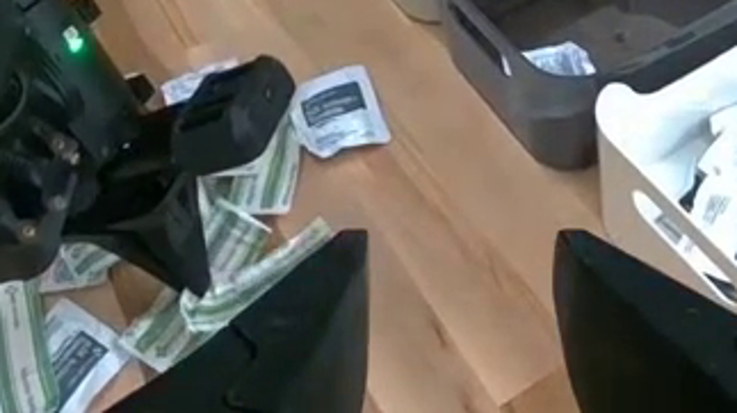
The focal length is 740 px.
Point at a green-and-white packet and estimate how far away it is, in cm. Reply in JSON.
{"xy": [5, 309], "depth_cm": 37.0}
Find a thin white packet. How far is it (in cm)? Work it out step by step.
Pixel: (338, 122)
Opposite edges: (298, 127), (378, 101)
Apparent span = sqrt((378 - 298)^2 + (127 - 101)^2) = 84 px
Real span ≈ 4.8 cm
Depth = focal length * real span / apparent span = 740 * 4.8 / 84 = 42.3 cm
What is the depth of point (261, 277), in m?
0.364
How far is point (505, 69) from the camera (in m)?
0.360
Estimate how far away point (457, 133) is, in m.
0.409
